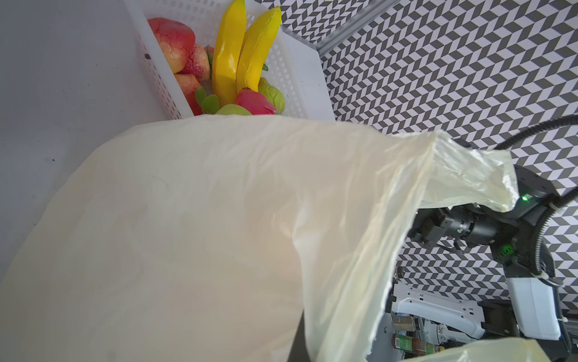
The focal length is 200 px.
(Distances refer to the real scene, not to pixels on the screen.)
[request] How much is the distance from point (449,270) to point (453,229)?
[reply] 55.5 centimetres
[request] Given point (307,308) and point (449,270), return the one closer to the camera.
[reply] Point (307,308)
[request] Looking at this photo, is point (351,82) or point (522,273) farther from where the picture was taken?
[reply] Point (351,82)
[request] Camera distance of point (211,80)?
[reply] 34.8 centimetres
[request] Work out how far point (453,229) is from the camera's viewpoint.
[reply] 30.5 centimetres
[request] Estimate depth: point (330,62).
[reply] 77.2 centimetres
[request] distance point (307,308) and point (211,80)
[reply] 38.8 centimetres
